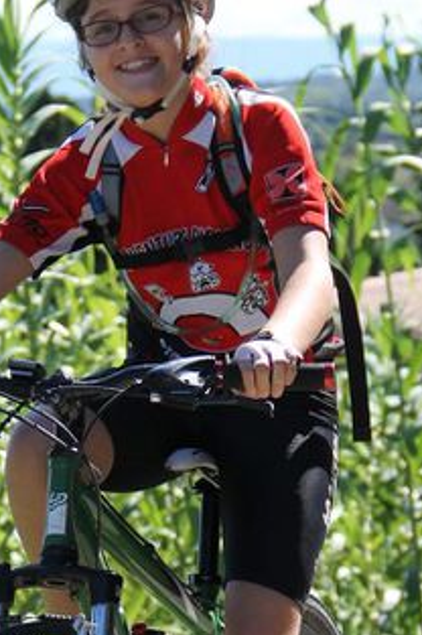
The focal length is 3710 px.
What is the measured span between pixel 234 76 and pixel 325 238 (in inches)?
23.1

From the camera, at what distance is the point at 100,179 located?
23.0 ft

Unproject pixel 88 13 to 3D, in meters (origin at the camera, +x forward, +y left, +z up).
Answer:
(6.72, 0.22, 0.55)

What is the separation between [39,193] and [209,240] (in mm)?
338

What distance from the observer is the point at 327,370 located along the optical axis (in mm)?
7057

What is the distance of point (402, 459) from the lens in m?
13.1

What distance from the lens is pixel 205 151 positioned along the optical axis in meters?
6.94

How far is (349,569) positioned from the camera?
13.1 meters

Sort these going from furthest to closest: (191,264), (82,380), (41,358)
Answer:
1. (41,358)
2. (191,264)
3. (82,380)

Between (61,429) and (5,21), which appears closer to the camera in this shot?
(61,429)

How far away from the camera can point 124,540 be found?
6497 mm

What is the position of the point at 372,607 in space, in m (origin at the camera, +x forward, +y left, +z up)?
(13.04, -0.57, -1.02)

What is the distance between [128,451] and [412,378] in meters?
6.27

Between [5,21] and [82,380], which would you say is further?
[5,21]

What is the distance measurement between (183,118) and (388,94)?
605 centimetres

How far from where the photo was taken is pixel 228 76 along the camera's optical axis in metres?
7.26

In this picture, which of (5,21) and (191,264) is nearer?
(191,264)

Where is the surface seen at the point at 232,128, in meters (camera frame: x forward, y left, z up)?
(6.97, -0.04, 0.35)

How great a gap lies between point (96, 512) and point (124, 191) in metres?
0.90

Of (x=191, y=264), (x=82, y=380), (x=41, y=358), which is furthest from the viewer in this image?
(x=41, y=358)

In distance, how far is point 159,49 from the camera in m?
6.72

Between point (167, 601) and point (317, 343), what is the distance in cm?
60

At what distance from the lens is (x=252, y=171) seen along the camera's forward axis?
6.86 metres
